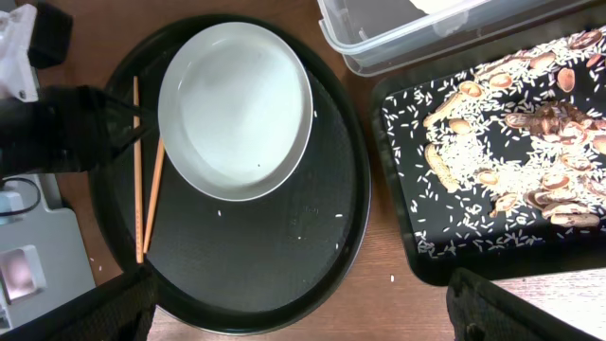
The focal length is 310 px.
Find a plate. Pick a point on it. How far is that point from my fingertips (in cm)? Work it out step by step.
Where the fingertips would meet: pixel (299, 283), depth ≈ 9.5 cm
Plate: pixel (237, 107), depth ≈ 34.4 cm
Ahead = object depth − fingertip depth = 34.4 − 9.5 = 24.9 cm
Right of the fingertips ≈ -7.1 cm
Down from the fingertips ≈ -10.5 cm
Distance = √(ahead² + right² + down²) = √(24.9² + (-7.1)² + (-10.5)²) = 27.9 cm
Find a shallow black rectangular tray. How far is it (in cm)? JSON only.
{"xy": [579, 254], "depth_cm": 24.8}
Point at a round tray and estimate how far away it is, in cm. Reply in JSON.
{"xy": [249, 260], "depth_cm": 36.0}
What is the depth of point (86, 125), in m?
0.237
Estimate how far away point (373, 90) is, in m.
0.287
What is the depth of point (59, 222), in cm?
42.5
